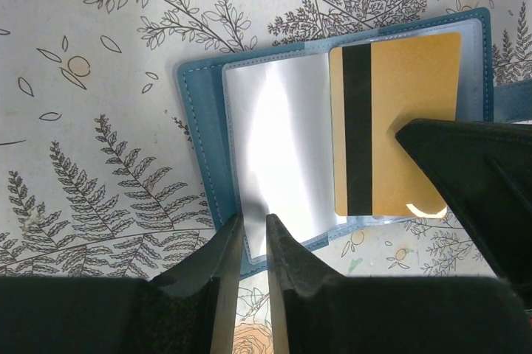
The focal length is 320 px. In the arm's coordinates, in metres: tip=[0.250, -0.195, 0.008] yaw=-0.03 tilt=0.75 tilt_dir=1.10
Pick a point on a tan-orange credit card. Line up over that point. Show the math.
Tan-orange credit card: pixel (394, 77)
Where the gripper would land: (251, 217)
Offset right in the picture ≈ 0.060 m
Offset up in the picture ≈ 0.066 m
Picture right, in the arm's axes = (cos(yaw), sin(yaw)) = (cos(-0.03), sin(-0.03)) = (1.000, -0.030)
Picture up, in the arm's axes = (-sin(yaw), cos(yaw)) = (0.030, 1.000)
Move = offset right × picture right + offset up × picture up = 0.060 × (1.000, -0.030) + 0.066 × (0.030, 1.000) = (0.062, 0.064) m
New position = tip + move = (0.250, -0.195) + (0.062, 0.064) = (0.312, -0.131) m
Length of the move = √(0.062² + 0.064²) = 0.089 m
Lined up before the move (within 0.02 m)? 0.089 ≥ 0.02, so no
